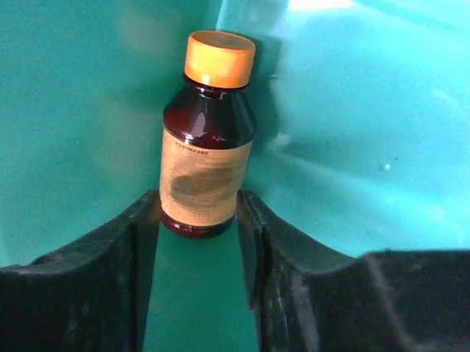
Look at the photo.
### I'm wondering whether the brown bottle is less wide than 22 mm.
Nope.

### Could you tell me how long the brown bottle is in the real world? [millimetres] Digits only.
94

### Please determine how far apart the orange cap at (x=220, y=58) and the brown bottle at (x=208, y=118) are. [millimetres] Digits only.
24

